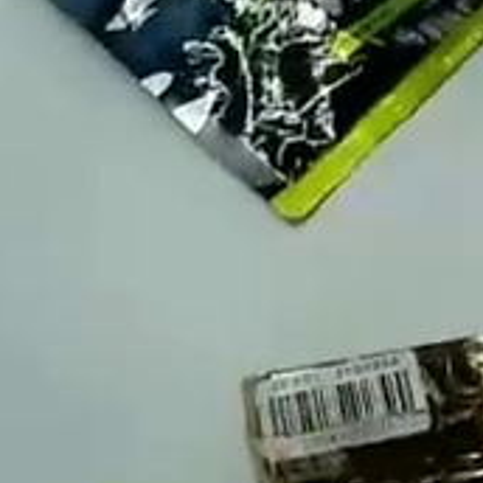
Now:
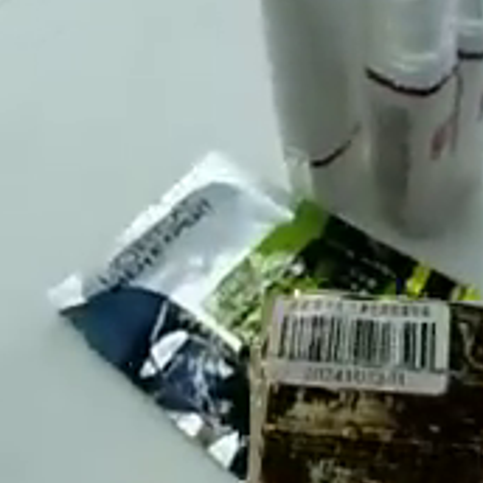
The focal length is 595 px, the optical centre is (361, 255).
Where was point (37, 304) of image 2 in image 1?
out of view
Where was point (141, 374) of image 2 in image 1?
[108, 30]
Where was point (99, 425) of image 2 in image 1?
[51, 93]
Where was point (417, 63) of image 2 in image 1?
out of view
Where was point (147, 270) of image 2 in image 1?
out of view
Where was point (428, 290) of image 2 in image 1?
out of view
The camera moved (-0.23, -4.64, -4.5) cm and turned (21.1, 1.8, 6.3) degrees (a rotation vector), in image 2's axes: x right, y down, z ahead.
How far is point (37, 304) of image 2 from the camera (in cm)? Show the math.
In image 1: out of view, so can't triangulate
Estimated depth ≈ 25.5 cm
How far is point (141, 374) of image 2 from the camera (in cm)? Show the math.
In image 1: (108, 30)
Lens distortion: too large to triangulate
Estimated depth ≈ 22.9 cm
